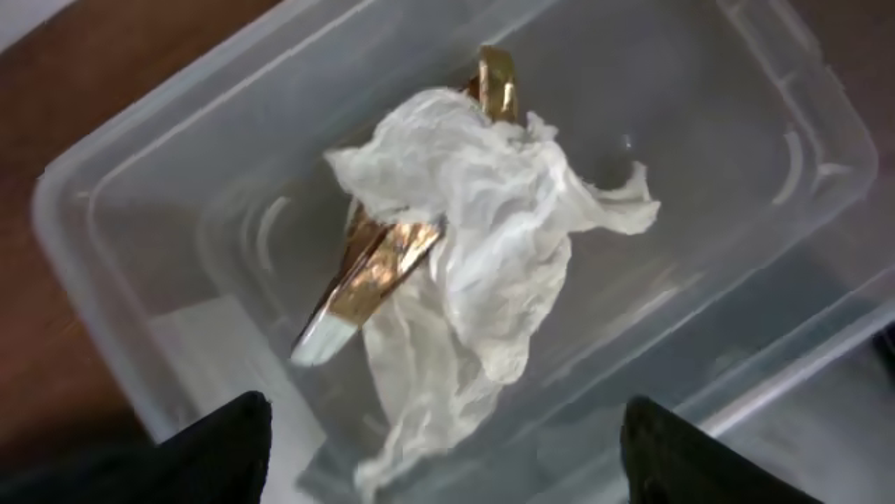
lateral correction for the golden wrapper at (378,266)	left
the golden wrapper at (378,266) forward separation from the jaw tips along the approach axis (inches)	4.3
